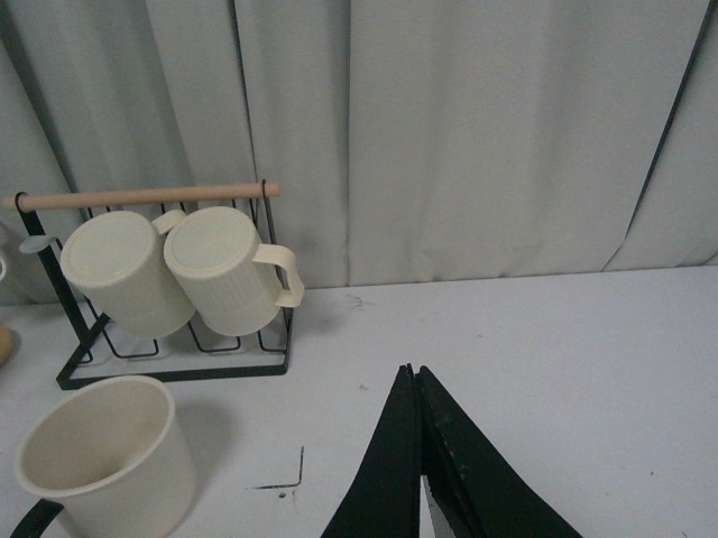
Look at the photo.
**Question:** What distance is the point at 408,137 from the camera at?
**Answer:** Roughly 44.4 centimeters

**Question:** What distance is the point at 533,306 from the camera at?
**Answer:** Roughly 54.0 centimeters

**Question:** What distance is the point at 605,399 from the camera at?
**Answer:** Roughly 41.5 centimeters

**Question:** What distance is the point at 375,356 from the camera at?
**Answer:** Roughly 47.2 centimeters

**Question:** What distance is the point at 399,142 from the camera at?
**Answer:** Roughly 44.8 centimeters

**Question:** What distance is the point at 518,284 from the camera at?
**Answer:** Roughly 58.2 centimeters

